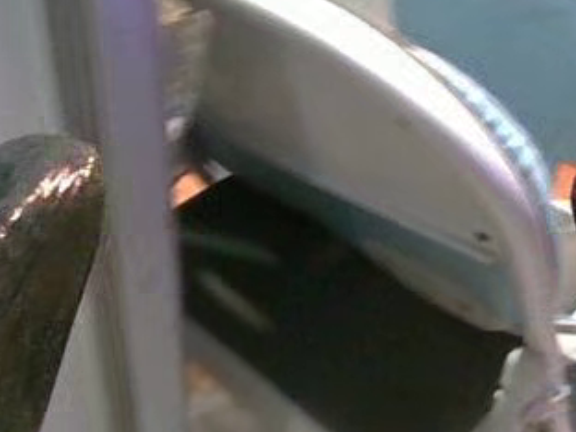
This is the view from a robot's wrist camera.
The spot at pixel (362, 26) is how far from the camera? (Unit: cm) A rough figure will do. 35 cm
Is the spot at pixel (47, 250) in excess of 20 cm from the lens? no
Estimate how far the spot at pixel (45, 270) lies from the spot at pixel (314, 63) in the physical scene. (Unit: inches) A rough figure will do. 12 in
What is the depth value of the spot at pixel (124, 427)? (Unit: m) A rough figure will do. 0.39 m
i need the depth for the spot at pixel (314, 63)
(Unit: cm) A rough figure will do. 38 cm
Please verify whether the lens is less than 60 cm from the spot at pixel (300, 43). yes
